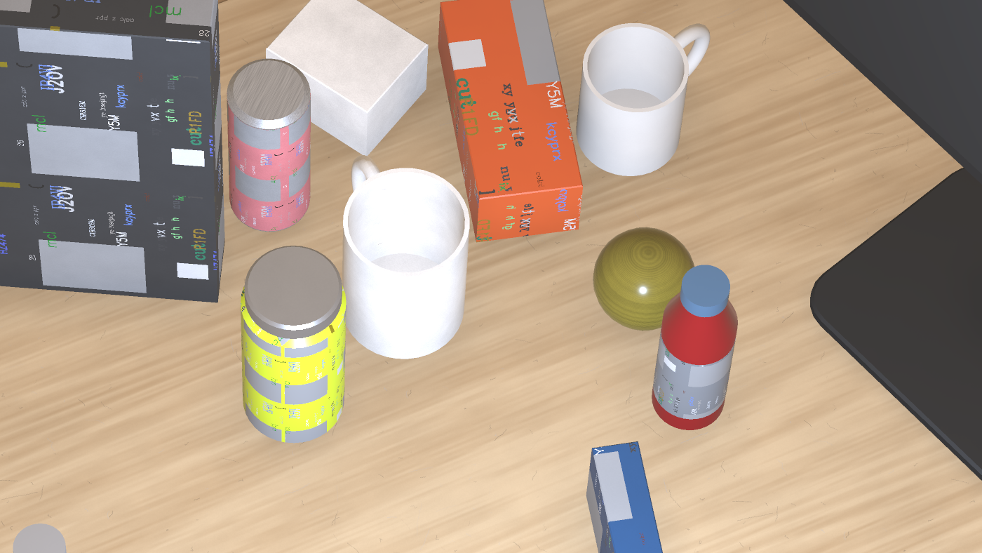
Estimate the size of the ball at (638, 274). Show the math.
Actual size ~ 6.5 cm
Endpoints: (614, 320), (662, 230)
Size in pixels = sqrt((662 - 614)**2 + (320 - 230)**2) = 102 px
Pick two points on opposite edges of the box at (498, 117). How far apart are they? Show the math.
Actual size ~ 7.6 cm
Endpoints: (454, 126), (565, 104)
Size in pixels = sqrt((565 - 454)**2 + (126 - 104)**2) = 113 px
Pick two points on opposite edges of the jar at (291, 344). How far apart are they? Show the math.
Actual size ~ 6.4 cm
Endpoints: (241, 344), (345, 344)
Size in pixels = 345 - 241 = 104 px
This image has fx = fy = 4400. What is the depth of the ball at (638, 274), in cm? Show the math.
Depth = focal length * actual size / size in pixels = 4400 * 6.5 / 102 = 280.4 cm
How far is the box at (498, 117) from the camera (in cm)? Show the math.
Depth = focal length * actual size / size in pixels = 4400 * 7.6 / 113 = 295.9 cm
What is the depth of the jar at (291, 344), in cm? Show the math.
Depth = focal length * actual size / size in pixels = 4400 * 6.4 / 104 = 270.8 cm
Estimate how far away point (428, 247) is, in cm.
286.1
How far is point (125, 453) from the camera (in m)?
2.80
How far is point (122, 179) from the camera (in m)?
2.73
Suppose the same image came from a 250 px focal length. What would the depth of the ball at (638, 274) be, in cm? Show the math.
Depth = focal length * actual size / size in pixels = 250 * 6.5 / 102 = 15.9 cm
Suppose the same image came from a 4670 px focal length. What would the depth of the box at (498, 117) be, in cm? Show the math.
Depth = focal length * actual size / size in pixels = 4670 * 7.6 / 113 = 314.1 cm
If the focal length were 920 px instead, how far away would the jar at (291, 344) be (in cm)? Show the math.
Depth = focal length * actual size / size in pixels = 920 * 6.4 / 104 = 56.6 cm
